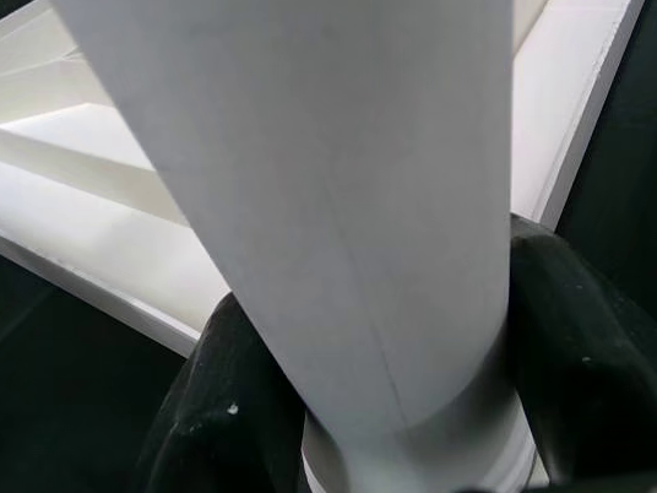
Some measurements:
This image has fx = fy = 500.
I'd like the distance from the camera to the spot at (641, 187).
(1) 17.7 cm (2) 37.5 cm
(1)
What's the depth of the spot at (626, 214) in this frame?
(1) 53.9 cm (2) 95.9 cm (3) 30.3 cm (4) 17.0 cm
(4)
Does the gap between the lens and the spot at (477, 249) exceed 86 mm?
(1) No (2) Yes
(1)
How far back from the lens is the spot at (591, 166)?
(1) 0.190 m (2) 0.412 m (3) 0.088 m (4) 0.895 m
(1)
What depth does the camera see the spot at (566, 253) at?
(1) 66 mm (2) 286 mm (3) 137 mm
(1)
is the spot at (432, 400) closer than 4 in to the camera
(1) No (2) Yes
(2)
